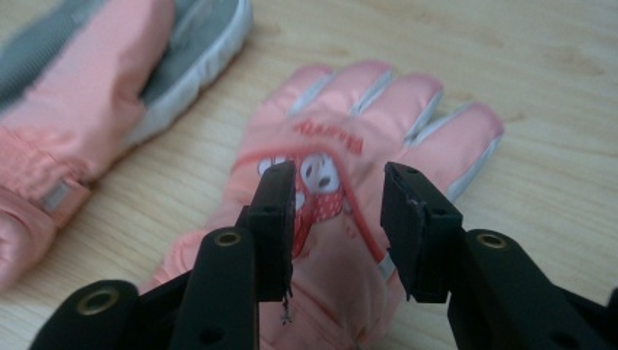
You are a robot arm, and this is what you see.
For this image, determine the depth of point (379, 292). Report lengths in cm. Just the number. 11
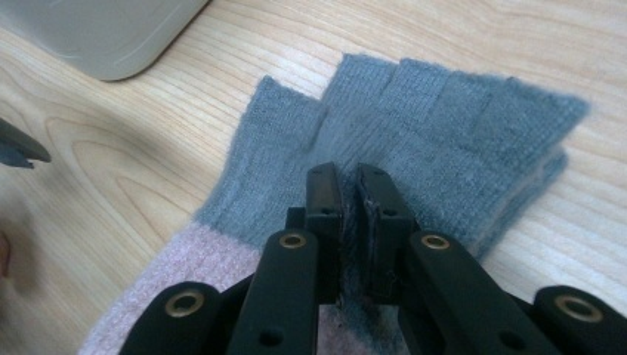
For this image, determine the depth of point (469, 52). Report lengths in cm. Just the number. 16
